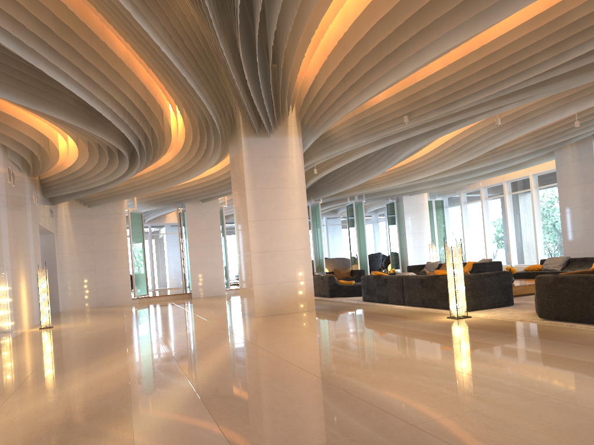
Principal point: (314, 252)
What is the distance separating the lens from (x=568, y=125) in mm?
12236

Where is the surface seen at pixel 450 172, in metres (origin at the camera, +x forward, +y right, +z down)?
(17.12, 4.51, -2.66)

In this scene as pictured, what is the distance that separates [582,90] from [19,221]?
11782 mm

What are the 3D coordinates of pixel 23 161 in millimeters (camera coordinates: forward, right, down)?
(12249, -6937, -2164)

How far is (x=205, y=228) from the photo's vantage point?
1921cm

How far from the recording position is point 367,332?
22.1 feet

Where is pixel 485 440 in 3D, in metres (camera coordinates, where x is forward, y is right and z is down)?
(2.64, 0.87, 0.96)

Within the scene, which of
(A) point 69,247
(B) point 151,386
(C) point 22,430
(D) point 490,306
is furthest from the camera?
(A) point 69,247

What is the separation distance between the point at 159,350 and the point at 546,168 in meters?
15.6

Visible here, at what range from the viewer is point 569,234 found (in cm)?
1413

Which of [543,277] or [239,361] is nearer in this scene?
[239,361]

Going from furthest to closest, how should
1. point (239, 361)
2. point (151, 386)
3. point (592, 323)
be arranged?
point (592, 323), point (239, 361), point (151, 386)

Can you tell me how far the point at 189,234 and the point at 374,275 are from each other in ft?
32.8

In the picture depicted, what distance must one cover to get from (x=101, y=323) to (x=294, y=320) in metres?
4.97

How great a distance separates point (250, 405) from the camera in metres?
3.66

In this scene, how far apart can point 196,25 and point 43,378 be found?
14.7 ft

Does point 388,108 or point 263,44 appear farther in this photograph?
point 388,108

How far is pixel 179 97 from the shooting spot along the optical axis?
859cm

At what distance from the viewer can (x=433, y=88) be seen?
29.4 ft

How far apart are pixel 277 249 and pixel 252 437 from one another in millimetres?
7304

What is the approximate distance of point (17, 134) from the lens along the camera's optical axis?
32.4 feet

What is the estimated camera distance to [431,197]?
80.4ft

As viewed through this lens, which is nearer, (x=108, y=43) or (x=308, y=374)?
(x=308, y=374)
